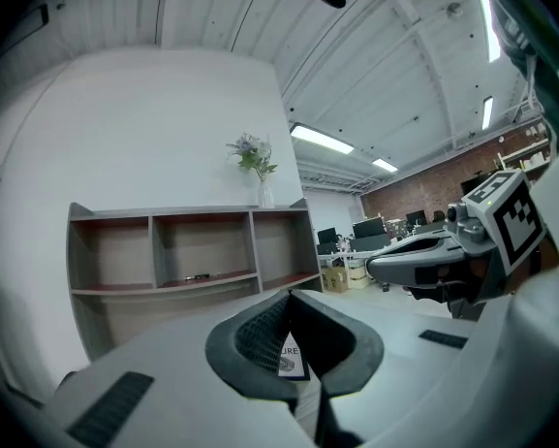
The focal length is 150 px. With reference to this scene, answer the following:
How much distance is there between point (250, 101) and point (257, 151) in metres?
0.632

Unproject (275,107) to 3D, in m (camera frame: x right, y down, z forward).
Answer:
(-0.040, -0.855, 0.901)

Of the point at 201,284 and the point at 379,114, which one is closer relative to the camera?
the point at 201,284

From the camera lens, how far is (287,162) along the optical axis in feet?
2.682

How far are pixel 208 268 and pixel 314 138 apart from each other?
2.099 m

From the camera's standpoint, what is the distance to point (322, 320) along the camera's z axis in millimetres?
72

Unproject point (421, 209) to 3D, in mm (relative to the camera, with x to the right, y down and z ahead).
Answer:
(4705, -431, 3621)

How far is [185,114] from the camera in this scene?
0.593 m

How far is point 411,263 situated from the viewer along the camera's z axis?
0.105 m

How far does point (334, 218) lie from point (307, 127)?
367.4 cm

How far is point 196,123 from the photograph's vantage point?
614 millimetres

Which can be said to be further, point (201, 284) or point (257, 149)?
point (257, 149)

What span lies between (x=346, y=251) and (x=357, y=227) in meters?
0.637

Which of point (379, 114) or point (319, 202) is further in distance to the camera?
point (319, 202)

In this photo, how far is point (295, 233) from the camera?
2.350 ft

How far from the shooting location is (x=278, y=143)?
0.824m

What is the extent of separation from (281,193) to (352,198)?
5353 millimetres

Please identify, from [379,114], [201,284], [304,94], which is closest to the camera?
[201,284]

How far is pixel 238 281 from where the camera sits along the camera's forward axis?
0.557 meters

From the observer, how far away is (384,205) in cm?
477.5

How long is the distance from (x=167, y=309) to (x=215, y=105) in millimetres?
1036

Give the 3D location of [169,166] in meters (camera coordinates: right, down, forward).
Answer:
(-0.479, -0.243, 0.529)

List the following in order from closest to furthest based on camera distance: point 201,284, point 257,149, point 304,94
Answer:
point 201,284 < point 257,149 < point 304,94
